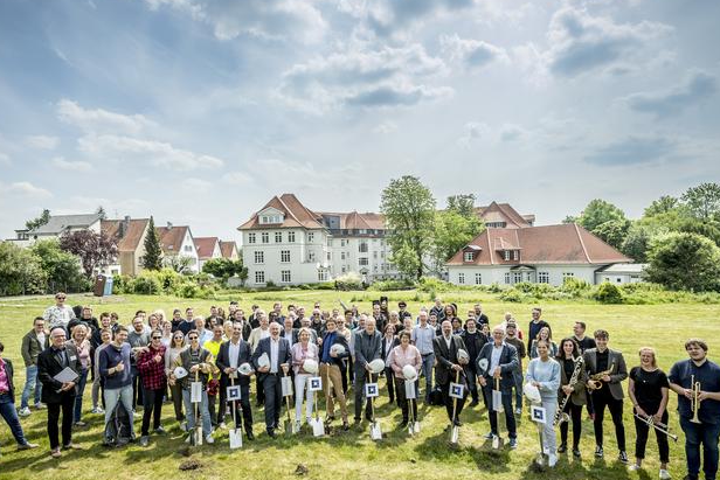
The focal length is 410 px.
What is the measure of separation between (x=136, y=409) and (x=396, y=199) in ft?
167

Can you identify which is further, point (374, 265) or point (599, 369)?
point (374, 265)

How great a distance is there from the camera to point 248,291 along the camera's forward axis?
158ft

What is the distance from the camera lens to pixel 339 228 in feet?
256

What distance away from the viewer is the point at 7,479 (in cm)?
615

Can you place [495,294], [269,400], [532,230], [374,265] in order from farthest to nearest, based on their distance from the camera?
1. [374,265]
2. [532,230]
3. [495,294]
4. [269,400]

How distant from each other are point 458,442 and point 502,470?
1.19 m

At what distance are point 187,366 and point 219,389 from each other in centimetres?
93

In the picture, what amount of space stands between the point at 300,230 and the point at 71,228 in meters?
40.8

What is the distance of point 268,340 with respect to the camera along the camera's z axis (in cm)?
821

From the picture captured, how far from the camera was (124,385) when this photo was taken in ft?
23.9

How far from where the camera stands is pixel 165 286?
42.4 meters

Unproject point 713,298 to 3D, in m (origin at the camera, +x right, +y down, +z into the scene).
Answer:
(26.05, 4.43, 31.55)

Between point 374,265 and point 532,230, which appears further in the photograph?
point 374,265

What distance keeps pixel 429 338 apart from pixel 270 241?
157ft

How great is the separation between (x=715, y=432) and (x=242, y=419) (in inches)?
313

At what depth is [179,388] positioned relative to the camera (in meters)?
8.21

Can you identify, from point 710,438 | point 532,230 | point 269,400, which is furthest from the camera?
point 532,230

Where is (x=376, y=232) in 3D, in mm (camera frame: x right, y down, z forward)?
(3109, -1135, 80132)

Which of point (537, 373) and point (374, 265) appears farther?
point (374, 265)

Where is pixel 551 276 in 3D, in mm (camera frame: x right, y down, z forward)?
(22150, 4376, 48932)

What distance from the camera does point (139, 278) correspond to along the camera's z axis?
4090 centimetres

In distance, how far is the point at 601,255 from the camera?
4775cm
